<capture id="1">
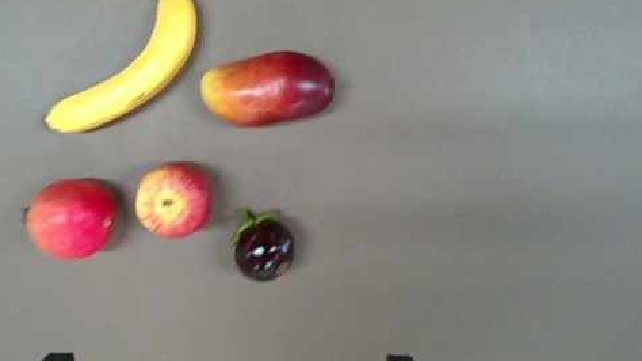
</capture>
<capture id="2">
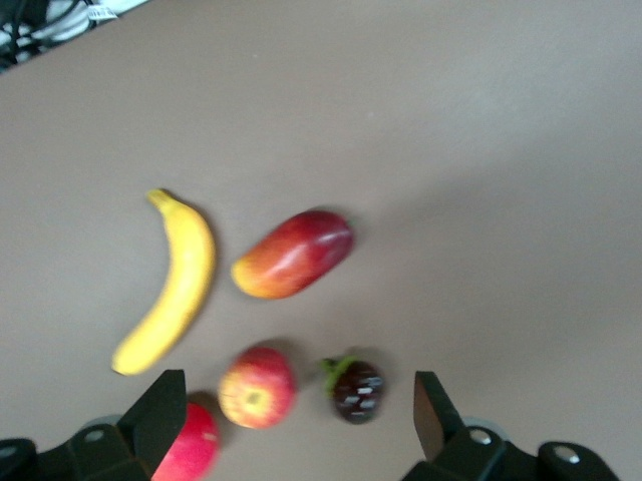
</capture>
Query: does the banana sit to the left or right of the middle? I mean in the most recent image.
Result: left
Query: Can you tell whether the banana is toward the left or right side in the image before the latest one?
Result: left
